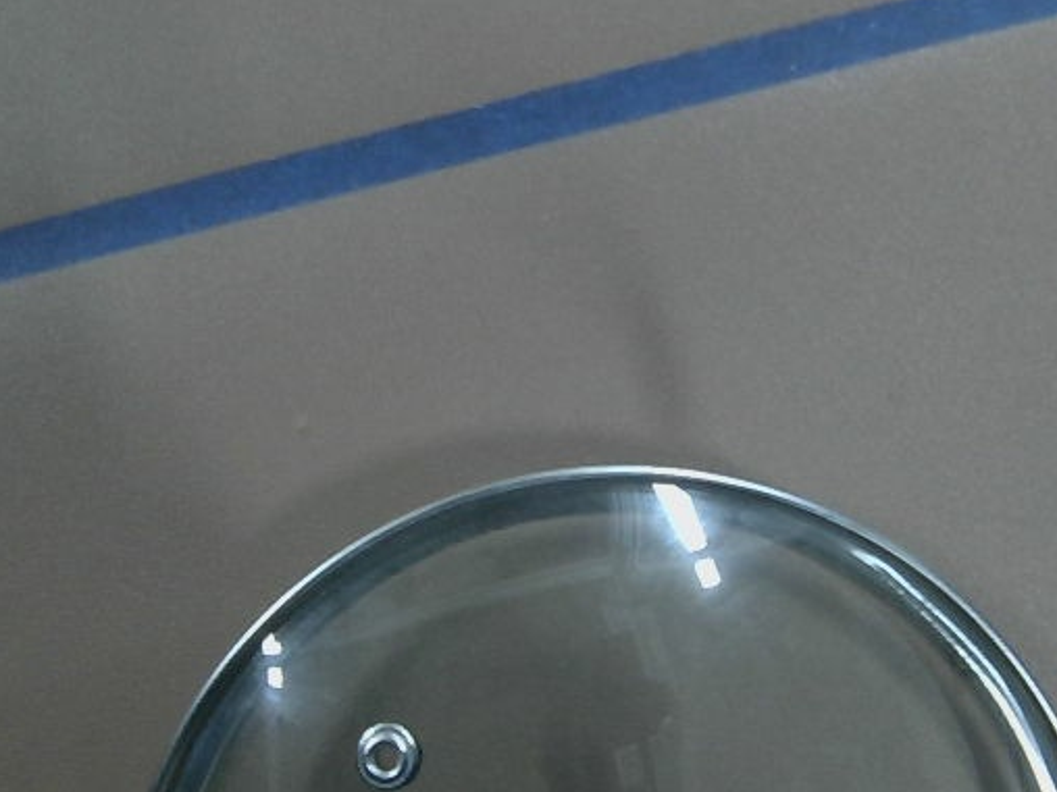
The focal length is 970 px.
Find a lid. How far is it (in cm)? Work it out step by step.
Pixel: (583, 689)
Edges: (186, 721), (1053, 721)
Apparent size = 1053 - 186 = 867 px
Physical size: about 16.5 cm
Distance from the camera = focal length * physical size / apparent size = 970 * 16.5 / 867 = 18.5 cm
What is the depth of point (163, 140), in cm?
18.5
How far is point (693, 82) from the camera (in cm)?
18.2
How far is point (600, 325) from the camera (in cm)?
18.4
